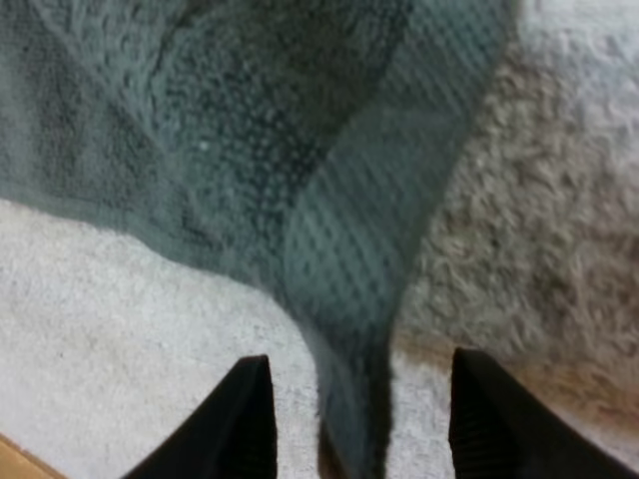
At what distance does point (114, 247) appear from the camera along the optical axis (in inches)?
7.78

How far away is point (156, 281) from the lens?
19.2 cm

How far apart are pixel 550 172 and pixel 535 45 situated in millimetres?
22

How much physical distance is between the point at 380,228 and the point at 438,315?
0.032 metres

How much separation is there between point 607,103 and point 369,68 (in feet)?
0.131

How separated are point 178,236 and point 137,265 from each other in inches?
1.41

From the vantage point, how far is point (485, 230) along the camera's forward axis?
119mm

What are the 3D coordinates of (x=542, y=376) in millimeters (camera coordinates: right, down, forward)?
(44, 26, 124)

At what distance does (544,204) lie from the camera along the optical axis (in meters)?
0.111

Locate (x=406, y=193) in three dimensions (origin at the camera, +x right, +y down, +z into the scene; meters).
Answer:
(0.015, -0.010, 0.111)

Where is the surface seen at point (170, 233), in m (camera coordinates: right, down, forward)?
(-0.043, -0.004, 0.168)

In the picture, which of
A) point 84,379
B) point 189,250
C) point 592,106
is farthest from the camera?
point 84,379

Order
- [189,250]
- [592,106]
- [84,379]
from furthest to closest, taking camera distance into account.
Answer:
1. [84,379]
2. [189,250]
3. [592,106]

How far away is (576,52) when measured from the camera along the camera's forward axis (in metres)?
0.100

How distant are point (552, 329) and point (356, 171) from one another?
0.049 meters

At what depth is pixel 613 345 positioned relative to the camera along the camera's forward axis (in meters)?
0.113

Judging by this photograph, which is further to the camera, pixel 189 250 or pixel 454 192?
pixel 189 250

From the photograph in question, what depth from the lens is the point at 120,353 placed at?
22.3 centimetres

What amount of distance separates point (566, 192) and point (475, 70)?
1.06 inches

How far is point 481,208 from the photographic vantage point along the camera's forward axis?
0.118 meters

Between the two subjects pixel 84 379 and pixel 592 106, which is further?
pixel 84 379

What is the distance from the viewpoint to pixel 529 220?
0.373 feet

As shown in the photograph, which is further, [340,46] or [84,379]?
[84,379]
